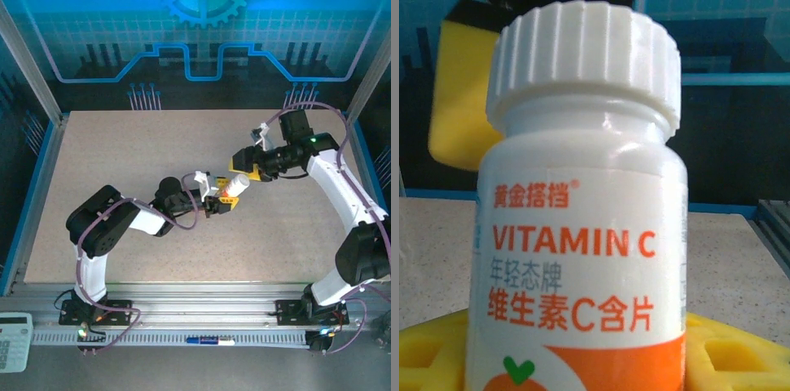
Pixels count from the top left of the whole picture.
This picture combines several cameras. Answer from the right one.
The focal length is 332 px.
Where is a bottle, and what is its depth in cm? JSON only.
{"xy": [579, 255], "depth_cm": 4.8}
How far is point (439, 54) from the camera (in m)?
0.11
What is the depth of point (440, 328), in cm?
7.1
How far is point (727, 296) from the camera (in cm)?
35.5
